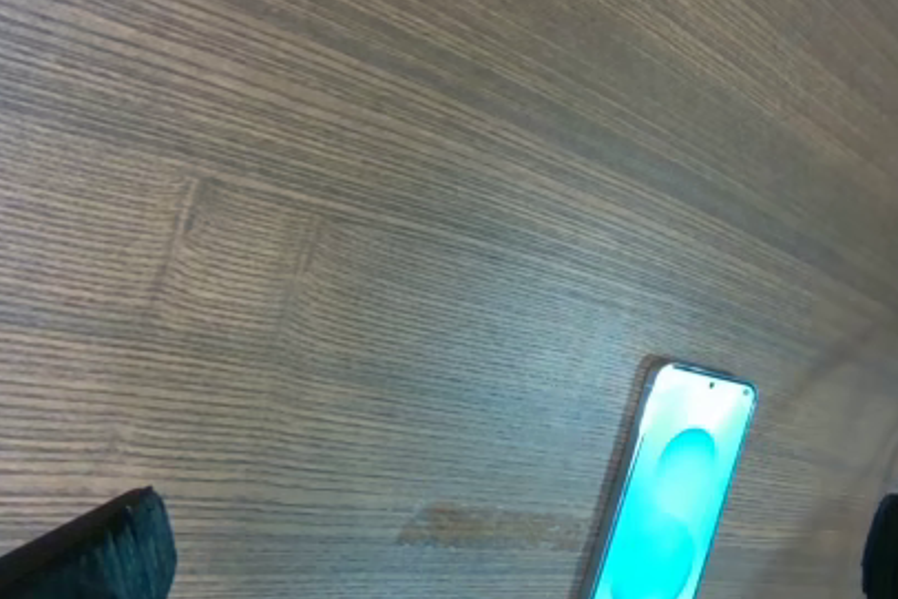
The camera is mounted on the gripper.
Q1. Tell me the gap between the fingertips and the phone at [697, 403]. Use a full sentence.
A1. Measured from the fingertips, the phone at [697, 403] is 24.2cm away.

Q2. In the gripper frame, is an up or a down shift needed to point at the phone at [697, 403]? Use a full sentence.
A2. For pointing at the phone at [697, 403], the required vertical shift in the gripper's frame is down.

